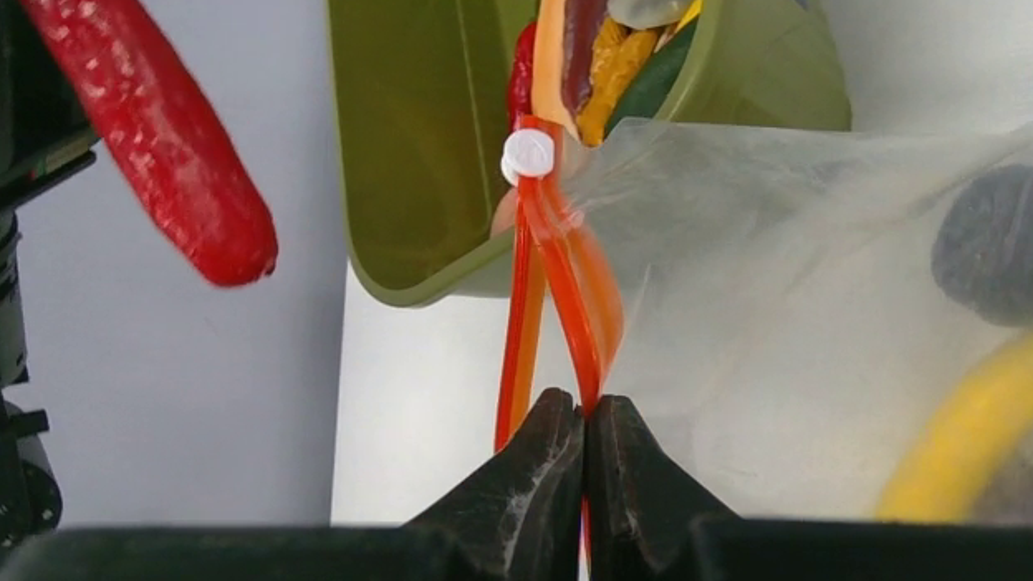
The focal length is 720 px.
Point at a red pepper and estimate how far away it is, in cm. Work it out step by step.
Pixel: (143, 100)
Edges: (95, 125), (185, 70)
Apparent size = √((185 − 95)² + (125 − 70)²) = 105 px
Real size ≈ 2.7 cm
Depth = focal length × real size ÷ apparent size = 720 × 2.7 ÷ 105 = 18.5 cm
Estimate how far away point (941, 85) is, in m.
0.358
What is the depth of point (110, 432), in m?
0.652
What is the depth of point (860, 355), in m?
0.358
